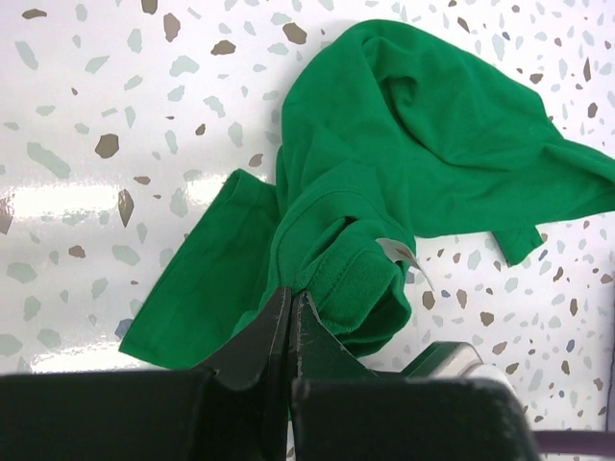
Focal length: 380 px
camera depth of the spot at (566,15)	40.7 cm
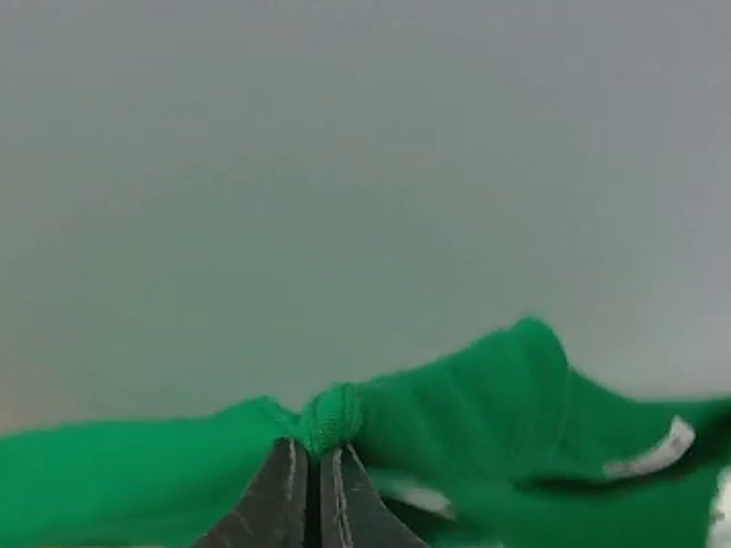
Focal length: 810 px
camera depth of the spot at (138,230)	49.6 cm
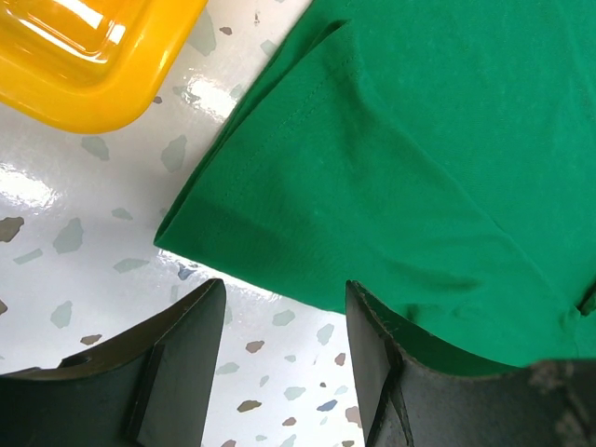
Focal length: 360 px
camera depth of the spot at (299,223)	19.6 cm
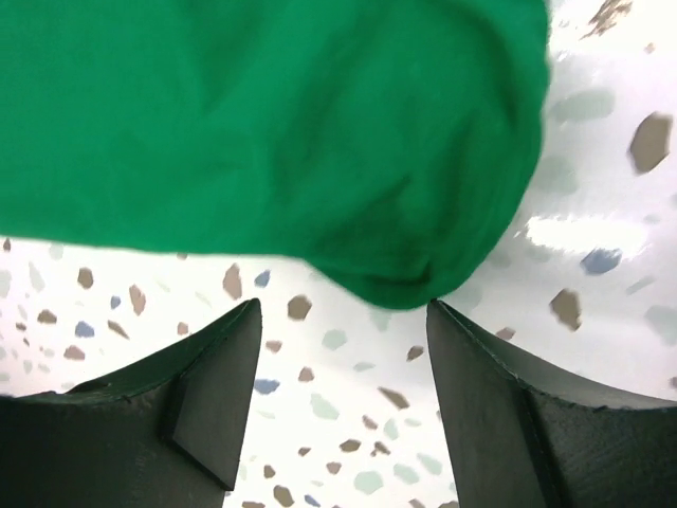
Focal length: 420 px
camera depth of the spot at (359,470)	24.7 cm
